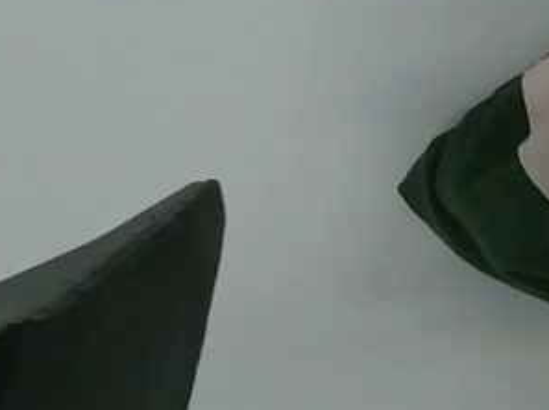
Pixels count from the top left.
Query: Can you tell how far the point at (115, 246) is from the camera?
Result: Relative to the camera, the point at (115, 246) sits at a depth of 11.5 cm.
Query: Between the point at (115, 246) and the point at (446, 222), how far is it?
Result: Straight-line distance, the point at (446, 222) to the point at (115, 246): 15.2 cm.
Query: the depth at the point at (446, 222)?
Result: The estimated depth of the point at (446, 222) from the camera is 24.3 cm.
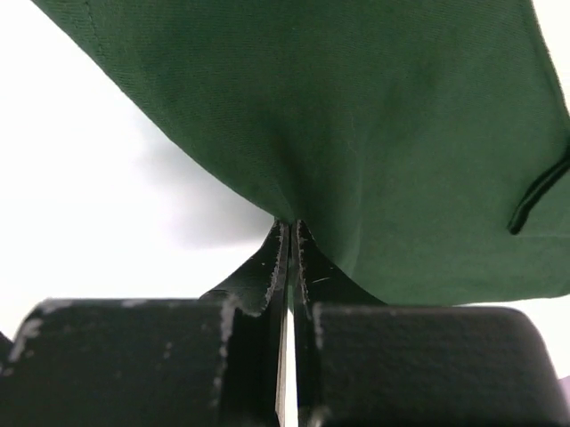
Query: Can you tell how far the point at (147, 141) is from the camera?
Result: Relative to the camera, the point at (147, 141) sits at a depth of 13.3 cm.
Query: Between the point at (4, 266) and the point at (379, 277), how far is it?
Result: Straight-line distance, the point at (379, 277) to the point at (4, 266): 19.9 cm.
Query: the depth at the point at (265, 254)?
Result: The estimated depth of the point at (265, 254) from the camera is 10.9 cm.
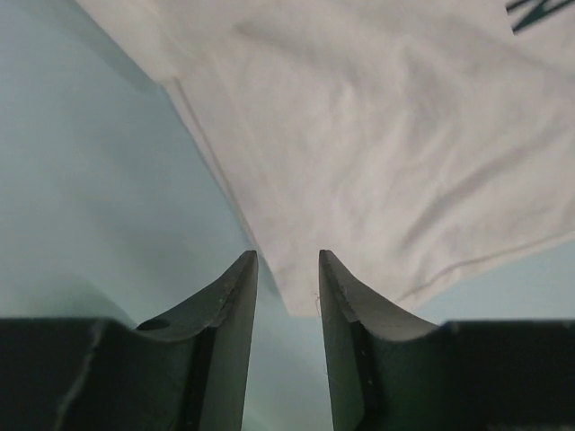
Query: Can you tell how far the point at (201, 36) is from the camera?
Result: Relative to the camera, the point at (201, 36) sits at a depth of 17.9 cm.
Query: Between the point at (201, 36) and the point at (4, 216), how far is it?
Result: Straight-line distance, the point at (4, 216) to the point at (201, 36): 17.8 cm.
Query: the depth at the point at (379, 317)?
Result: The estimated depth of the point at (379, 317) from the camera is 8.0 cm.
